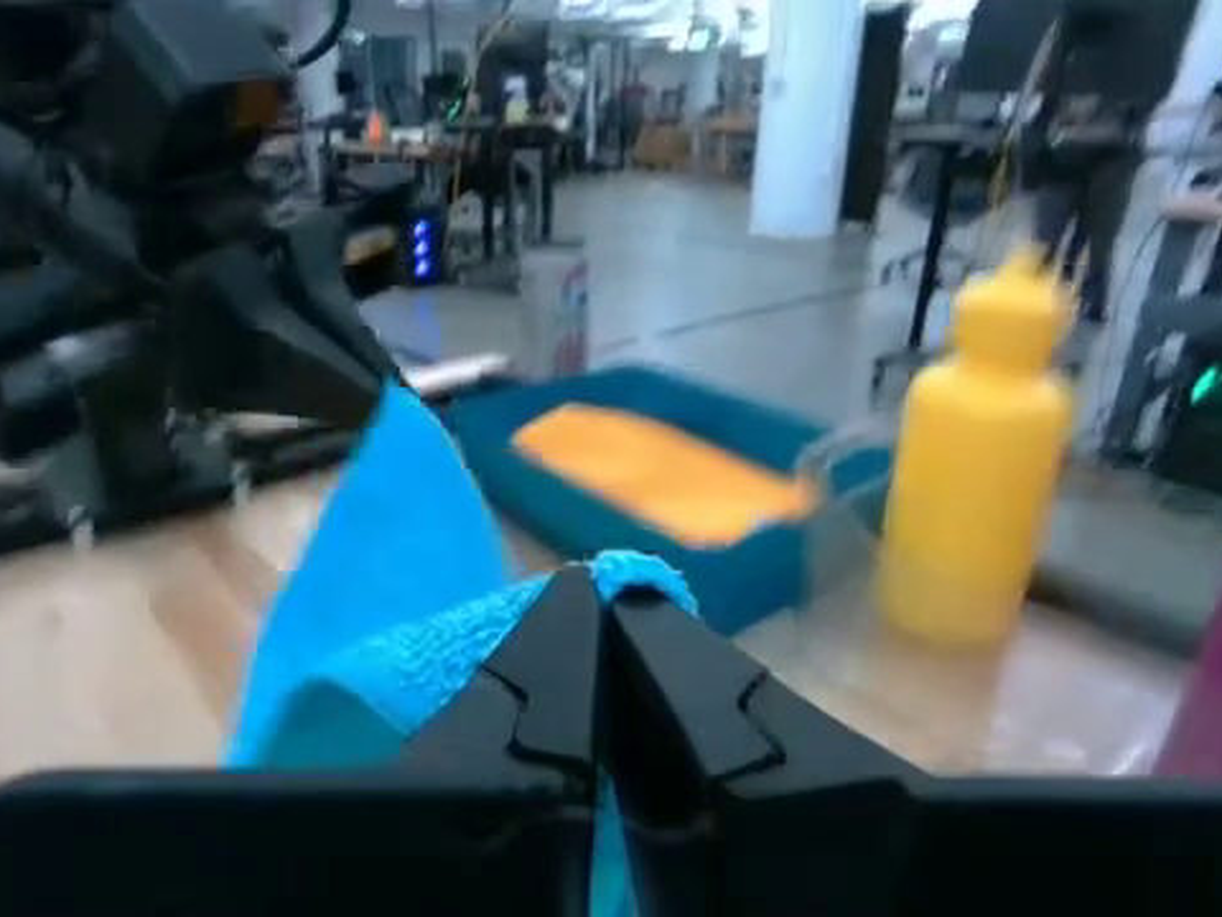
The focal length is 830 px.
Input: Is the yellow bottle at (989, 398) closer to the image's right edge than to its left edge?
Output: yes
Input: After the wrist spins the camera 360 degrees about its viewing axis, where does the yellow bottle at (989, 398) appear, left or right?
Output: right
